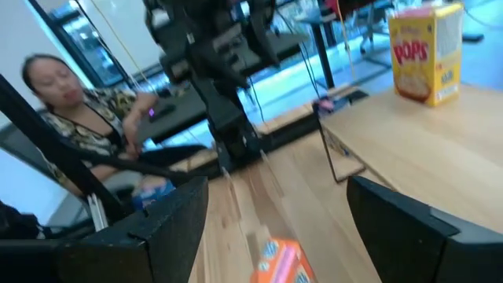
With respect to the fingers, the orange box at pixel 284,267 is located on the right.
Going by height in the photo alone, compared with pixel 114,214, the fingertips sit higher.
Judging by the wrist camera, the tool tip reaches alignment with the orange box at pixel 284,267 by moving down.
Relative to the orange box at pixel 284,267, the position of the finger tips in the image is higher.
